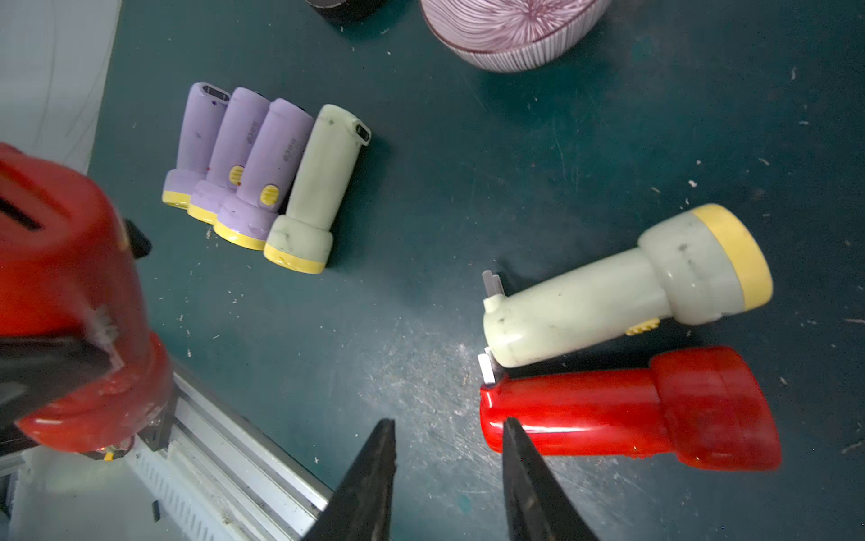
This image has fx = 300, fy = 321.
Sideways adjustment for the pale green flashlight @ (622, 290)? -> right by 84 mm
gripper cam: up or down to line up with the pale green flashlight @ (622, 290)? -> up
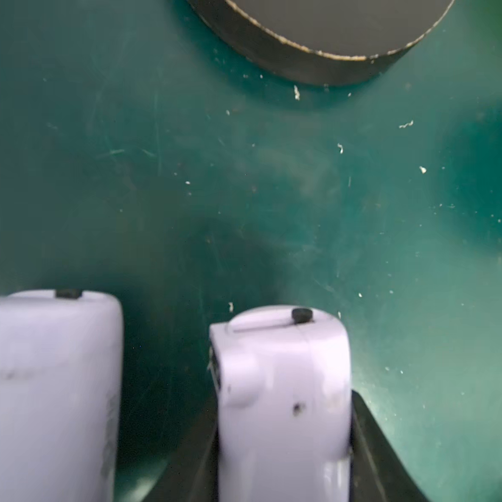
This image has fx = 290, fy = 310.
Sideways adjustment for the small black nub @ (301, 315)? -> right by 6 mm
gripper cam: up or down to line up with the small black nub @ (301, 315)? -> up
